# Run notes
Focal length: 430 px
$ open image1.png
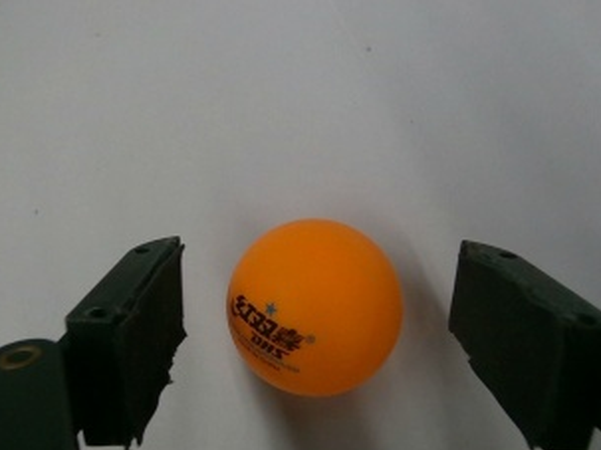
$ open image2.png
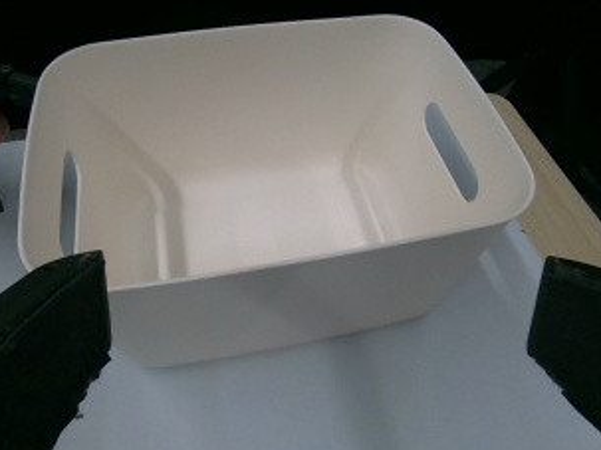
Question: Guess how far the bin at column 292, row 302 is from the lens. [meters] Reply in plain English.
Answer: The range from the camera to the bin at column 292, row 302 is 0.237 m.

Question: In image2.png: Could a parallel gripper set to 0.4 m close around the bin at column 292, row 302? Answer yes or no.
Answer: Yes.

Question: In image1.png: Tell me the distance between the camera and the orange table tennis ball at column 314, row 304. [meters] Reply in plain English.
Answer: Judging by eye, the orange table tennis ball at column 314, row 304 is 0.083 m from the camera.

